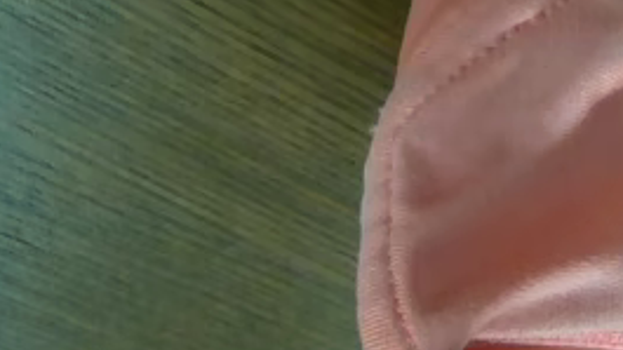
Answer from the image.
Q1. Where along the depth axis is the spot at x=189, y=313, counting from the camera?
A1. 6.1 inches

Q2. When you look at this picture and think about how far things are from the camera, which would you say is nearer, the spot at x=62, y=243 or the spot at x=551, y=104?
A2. the spot at x=551, y=104

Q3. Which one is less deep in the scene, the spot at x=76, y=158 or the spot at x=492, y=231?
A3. the spot at x=492, y=231

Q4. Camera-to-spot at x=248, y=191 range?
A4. 5.5 inches

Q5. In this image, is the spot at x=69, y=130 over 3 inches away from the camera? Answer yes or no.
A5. yes

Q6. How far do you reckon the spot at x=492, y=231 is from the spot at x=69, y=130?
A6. 3.0 inches

